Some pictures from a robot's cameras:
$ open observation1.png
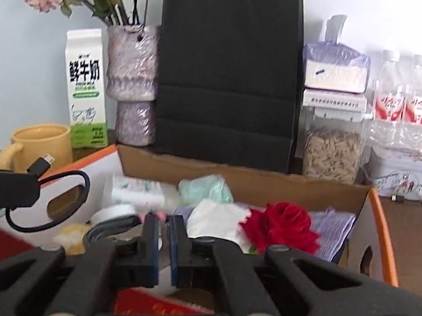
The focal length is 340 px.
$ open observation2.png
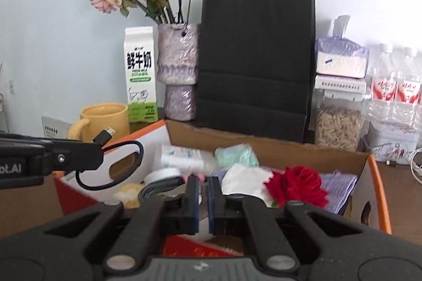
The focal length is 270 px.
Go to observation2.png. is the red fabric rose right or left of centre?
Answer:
Right
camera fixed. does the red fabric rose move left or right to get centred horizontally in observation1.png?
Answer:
Left
